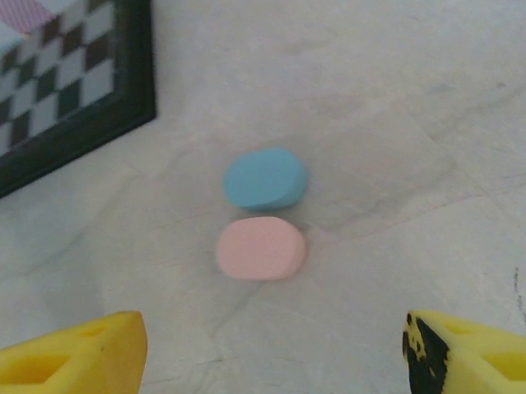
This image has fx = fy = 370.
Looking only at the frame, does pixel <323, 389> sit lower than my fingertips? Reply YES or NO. YES
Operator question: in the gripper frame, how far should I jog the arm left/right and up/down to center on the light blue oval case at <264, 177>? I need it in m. left 0.004 metres, then down 0.033 metres
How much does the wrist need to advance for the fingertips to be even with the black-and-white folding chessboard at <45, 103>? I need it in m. 0.323 metres
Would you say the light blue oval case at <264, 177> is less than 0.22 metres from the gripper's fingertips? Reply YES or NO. YES
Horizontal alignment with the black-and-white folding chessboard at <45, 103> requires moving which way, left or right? left
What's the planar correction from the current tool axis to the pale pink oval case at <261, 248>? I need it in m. left 0.006 metres, then down 0.068 metres
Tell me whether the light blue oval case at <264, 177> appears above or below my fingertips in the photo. above
